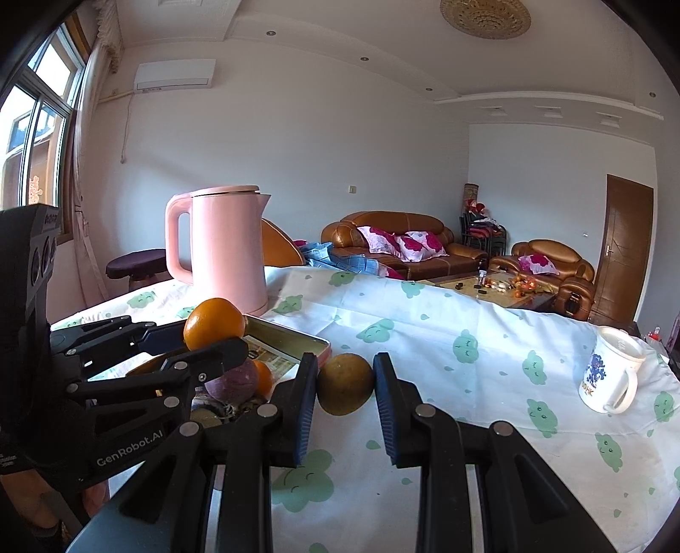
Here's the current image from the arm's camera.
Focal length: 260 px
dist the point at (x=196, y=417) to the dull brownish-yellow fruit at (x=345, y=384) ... 0.5ft
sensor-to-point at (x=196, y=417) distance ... 0.6ft
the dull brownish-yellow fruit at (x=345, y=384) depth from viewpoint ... 0.3ft
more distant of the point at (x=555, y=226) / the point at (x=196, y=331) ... The point at (x=555, y=226)
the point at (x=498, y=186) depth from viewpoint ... 11.8ft
